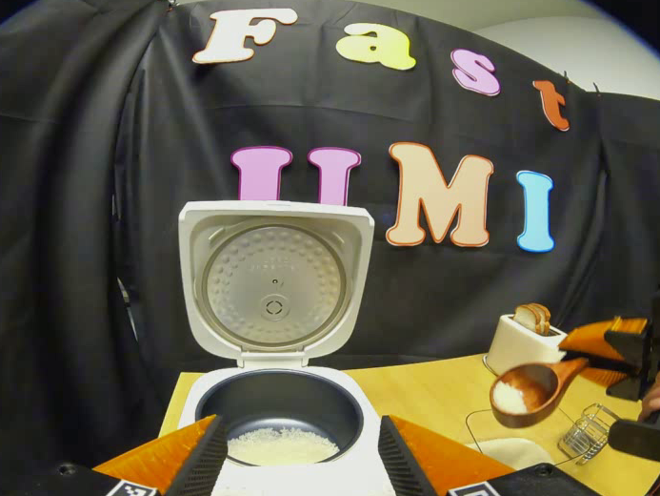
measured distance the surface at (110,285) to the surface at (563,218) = 128.6 cm.
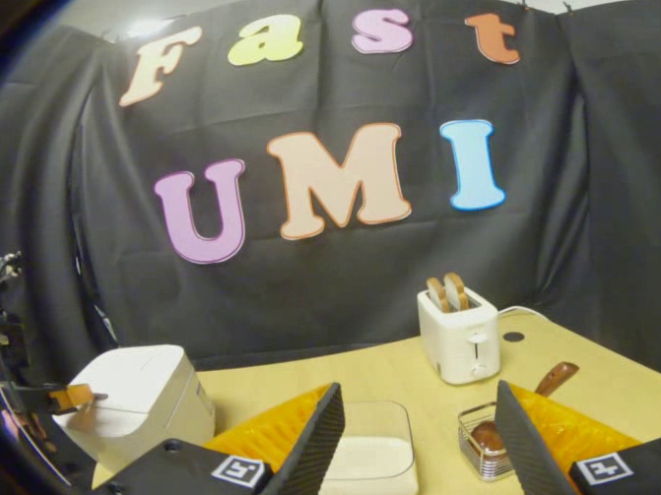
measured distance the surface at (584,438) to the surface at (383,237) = 80.2 cm.
